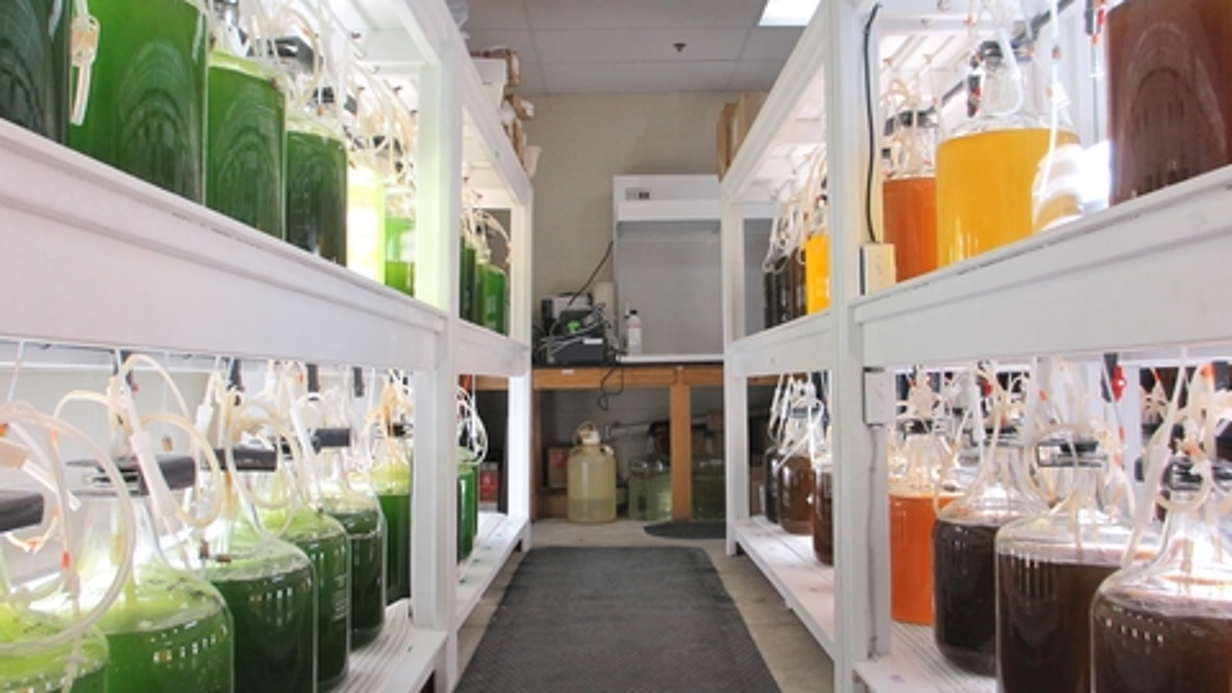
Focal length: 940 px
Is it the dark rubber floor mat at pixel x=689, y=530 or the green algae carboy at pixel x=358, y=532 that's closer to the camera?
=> The green algae carboy
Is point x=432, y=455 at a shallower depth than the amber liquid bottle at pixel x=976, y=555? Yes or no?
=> No
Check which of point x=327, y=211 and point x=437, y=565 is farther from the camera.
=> Point x=437, y=565
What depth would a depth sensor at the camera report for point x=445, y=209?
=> Around 2.38 m
